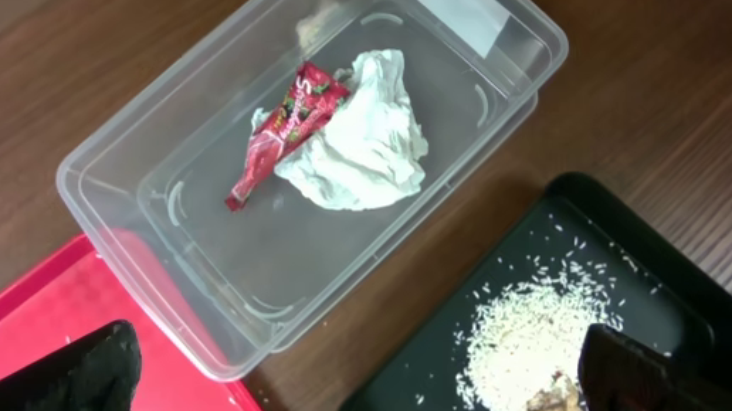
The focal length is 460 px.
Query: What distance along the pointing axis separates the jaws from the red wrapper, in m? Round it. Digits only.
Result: 0.29
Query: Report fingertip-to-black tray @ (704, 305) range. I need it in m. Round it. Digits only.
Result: 0.38
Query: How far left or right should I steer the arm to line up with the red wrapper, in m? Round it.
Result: 0.06 to the left
